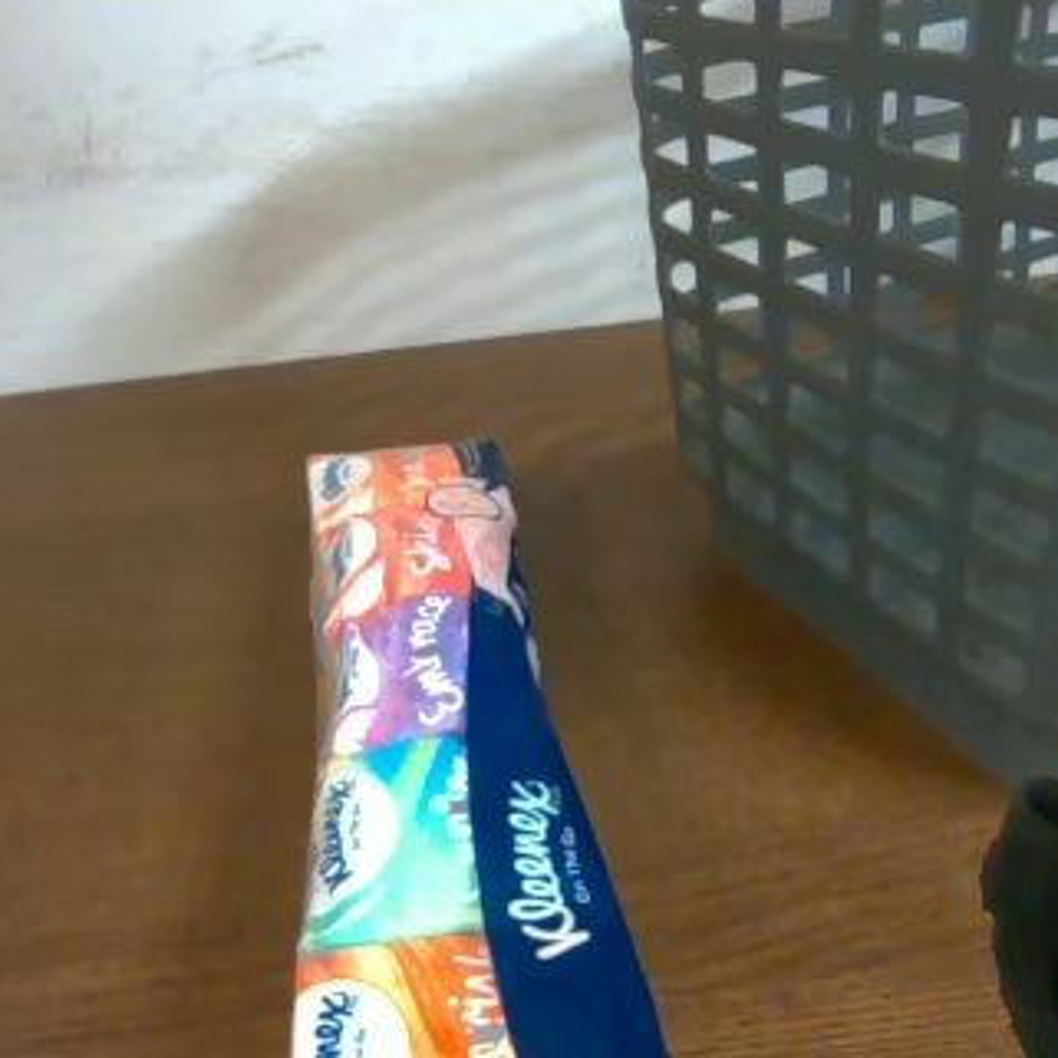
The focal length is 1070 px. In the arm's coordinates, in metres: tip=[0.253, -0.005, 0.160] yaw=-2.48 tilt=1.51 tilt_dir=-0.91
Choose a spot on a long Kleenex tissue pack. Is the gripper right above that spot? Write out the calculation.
Long Kleenex tissue pack: pixel (463, 937)
Going straight down, the gripper lands: below the picture
Offset right in the picture ≈ -0.011 m
Offset up in the picture ≈ 0.079 m
Picture right, in the arm's axes = (cos(yaw), sin(yaw)) = (cos(-2.48), sin(-2.48)) = (-0.789, -0.614)
Picture up, in the arm's axes = (-sin(yaw), cos(yaw)) = (0.614, -0.789)
Move = offset right · picture right + offset up · picture up = -0.011 · (-0.789, -0.614) + 0.079 · (0.614, -0.789) = (0.057, -0.056) m
Target = tip + move = (0.253, -0.005) + (0.057, -0.056) = (0.310, -0.061) m
Length of the move = √(0.057² + (-0.056)²) = 0.080 m
Lined up (within 0.02 m)? 0.080 ≥ 0.02, so no
